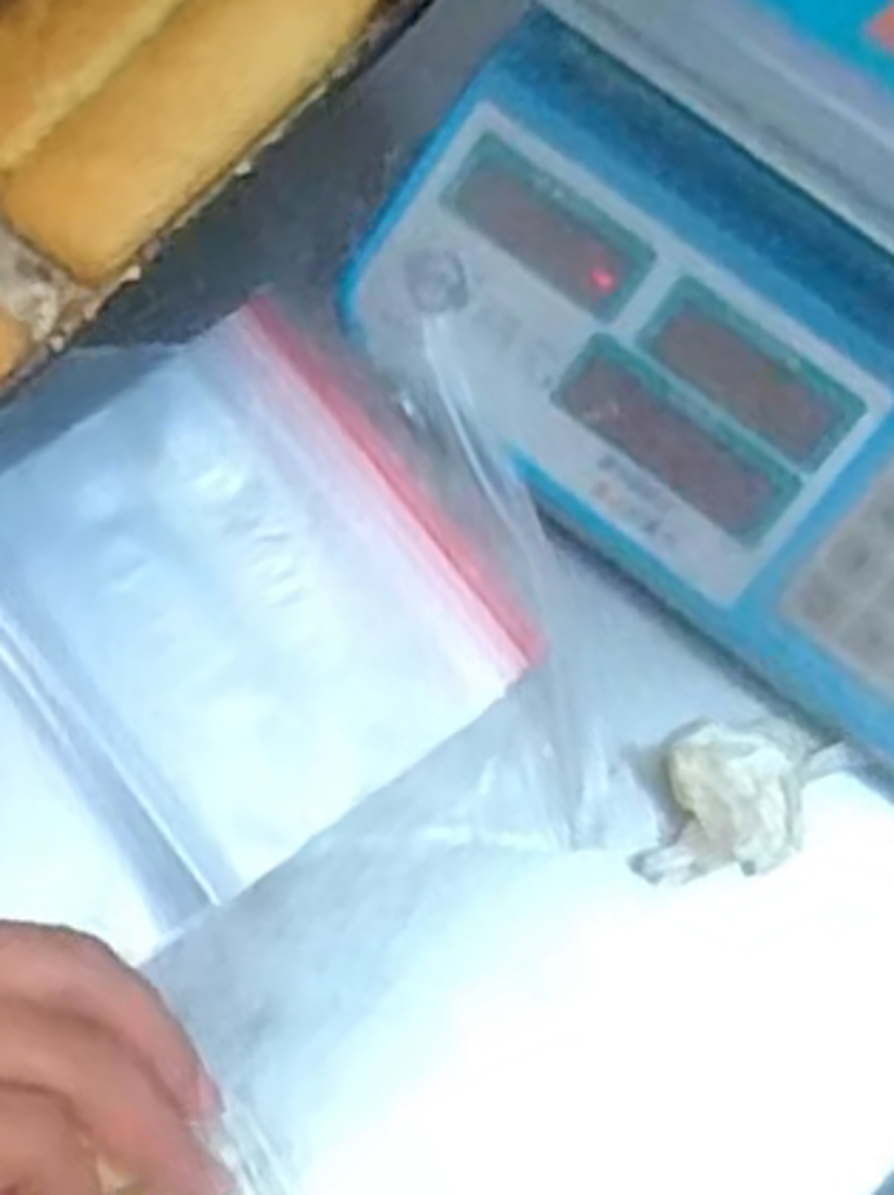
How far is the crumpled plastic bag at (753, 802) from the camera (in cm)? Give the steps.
Edge pixels: (636, 768), (850, 768)
Physical span ≈ 7.7 cm
Span in the image = 850 − 636 = 214 px
Focal length ≈ 1710 px
Depth = focal length × physical span / span in the image = 1710 × 7.7 / 214 = 61.5 cm
